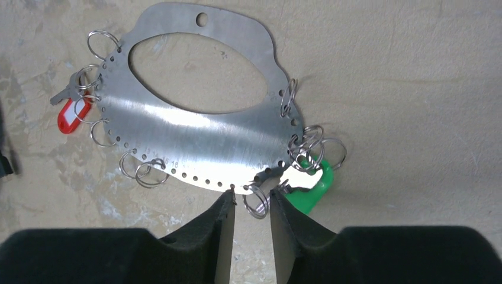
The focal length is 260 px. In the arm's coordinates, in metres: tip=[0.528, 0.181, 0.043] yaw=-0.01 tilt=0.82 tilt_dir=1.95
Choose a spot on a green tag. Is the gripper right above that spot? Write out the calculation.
Green tag: pixel (303, 200)
Where the gripper would land: (264, 183)
Error right in the picture: about 0.026 m
Error up in the picture: about -0.008 m
Picture right, in the arm's axes = (cos(yaw), sin(yaw)) = (cos(-0.01), sin(-0.01)) = (1.000, -0.010)
Picture up, in the arm's axes = (-sin(yaw), cos(yaw)) = (0.010, 1.000)
Move = error right * picture right + error up * picture up = 0.026 * (1.000, -0.010) + (-0.008) * (0.010, 1.000) = (0.026, -0.008) m
Target = tip + move = (0.528, 0.181) + (0.026, -0.008) = (0.554, 0.173) m
Distance to move = sqrt(0.026^2 + (-0.008)^2) = 0.027 m
Lined up (within 0.02 m)? 0.027 >= 0.02, so no
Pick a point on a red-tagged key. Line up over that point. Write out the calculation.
Red-tagged key: pixel (68, 122)
Where the gripper would land: (264, 183)
Error right in the picture: about -0.179 m
Error up in the picture: about 0.040 m
Picture right, in the arm's axes = (cos(yaw), sin(yaw)) = (cos(-0.01), sin(-0.01)) = (1.000, -0.010)
Picture up, in the arm's axes = (-sin(yaw), cos(yaw)) = (0.010, 1.000)
Move = error right * picture right + error up * picture up = -0.179 * (1.000, -0.010) + 0.040 * (0.010, 1.000) = (-0.179, 0.042) m
Target = tip + move = (0.528, 0.181) + (-0.179, 0.042) = (0.349, 0.223) m
Distance to move = sqrt((-0.179)^2 + 0.042^2) = 0.184 m
Lined up to begin with (within 0.02 m)? 0.184 >= 0.02, so no
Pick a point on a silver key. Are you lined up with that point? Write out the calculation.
Silver key: pixel (70, 93)
Where the gripper would land: (264, 183)
Error right in the picture: about -0.177 m
Error up in the picture: about 0.065 m
Picture right, in the arm's axes = (cos(yaw), sin(yaw)) = (cos(-0.01), sin(-0.01)) = (1.000, -0.010)
Picture up, in the arm's axes = (-sin(yaw), cos(yaw)) = (0.010, 1.000)
Move = error right * picture right + error up * picture up = -0.177 * (1.000, -0.010) + 0.065 * (0.010, 1.000) = (-0.176, 0.067) m
Target = tip + move = (0.528, 0.181) + (-0.176, 0.067) = (0.352, 0.248) m
Distance to move = sqrt((-0.176)^2 + 0.067^2) = 0.188 m
Lined up (within 0.02 m)? 0.188 >= 0.02, so no
